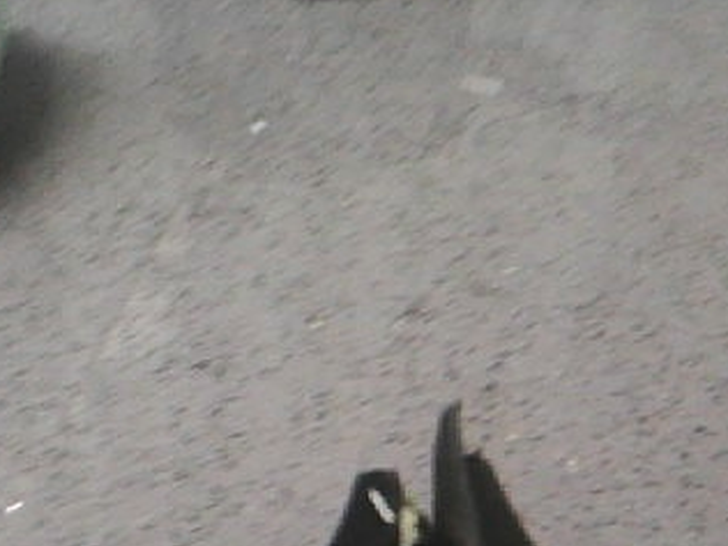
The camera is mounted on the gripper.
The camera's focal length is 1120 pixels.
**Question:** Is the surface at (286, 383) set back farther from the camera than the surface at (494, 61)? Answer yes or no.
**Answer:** No

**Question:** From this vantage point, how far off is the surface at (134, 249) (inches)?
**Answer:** Roughly 13.7 inches from the viewpoint.

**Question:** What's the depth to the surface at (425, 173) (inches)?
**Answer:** About 14.9 inches.

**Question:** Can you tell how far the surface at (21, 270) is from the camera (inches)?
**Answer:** Somewhere near 13.4 inches.

